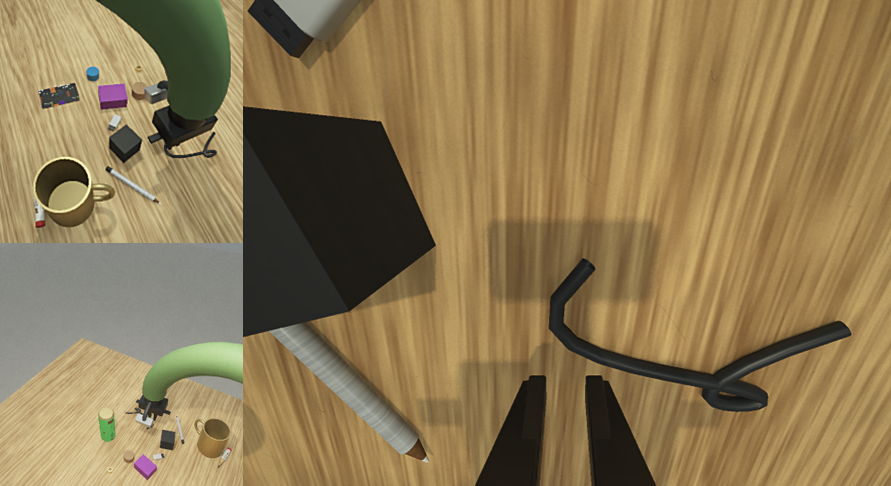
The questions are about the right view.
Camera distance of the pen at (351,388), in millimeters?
Somewhere near 124 millimeters.
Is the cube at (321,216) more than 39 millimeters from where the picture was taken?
yes
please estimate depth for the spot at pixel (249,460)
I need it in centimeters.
15.2 centimeters.
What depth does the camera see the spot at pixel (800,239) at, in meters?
Looks like 0.107 meters.
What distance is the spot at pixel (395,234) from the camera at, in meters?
The depth is 0.089 meters.
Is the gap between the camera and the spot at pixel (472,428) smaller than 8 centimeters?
no
